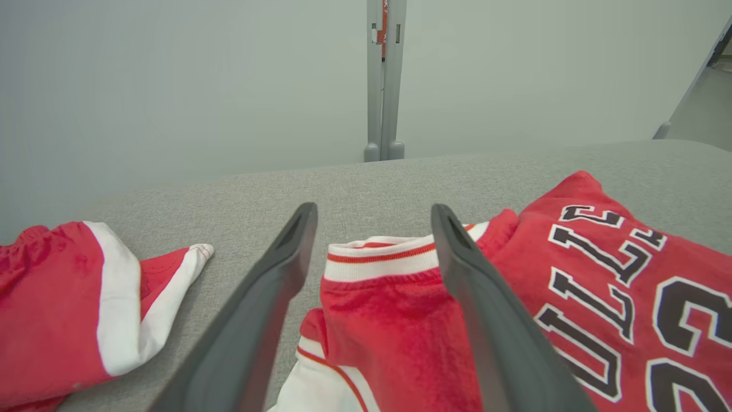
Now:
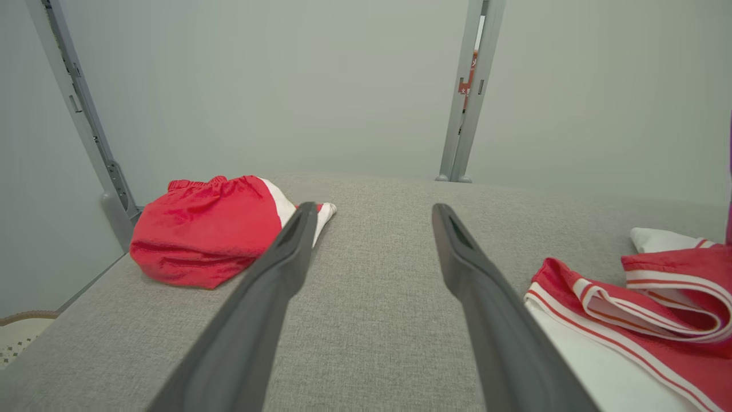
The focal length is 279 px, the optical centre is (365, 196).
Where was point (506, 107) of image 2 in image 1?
[429, 54]
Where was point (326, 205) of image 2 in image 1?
[192, 250]
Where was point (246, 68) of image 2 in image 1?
[80, 42]
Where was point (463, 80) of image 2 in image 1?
[376, 26]
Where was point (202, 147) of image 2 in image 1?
[55, 158]
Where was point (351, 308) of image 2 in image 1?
out of view
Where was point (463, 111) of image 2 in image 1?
[382, 61]
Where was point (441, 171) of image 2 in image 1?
[370, 139]
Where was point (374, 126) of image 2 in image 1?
[278, 97]
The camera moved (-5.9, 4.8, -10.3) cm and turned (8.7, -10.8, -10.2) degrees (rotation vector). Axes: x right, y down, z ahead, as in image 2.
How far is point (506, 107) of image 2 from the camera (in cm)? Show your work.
Same point in image 1: (429, 54)
Lens distortion: small
Without the rotation = (429, 54) rotated by (-8.7, 10.8, 10.2) degrees = (503, 114)
Parallax in y = 114 - 107 = 7 px, too small to triangulate
Depth ~ 69.0 cm
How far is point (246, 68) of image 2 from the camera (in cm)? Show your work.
Same point in image 1: (80, 42)
Lens distortion: too large to triangulate
Depth ~ 67.9 cm
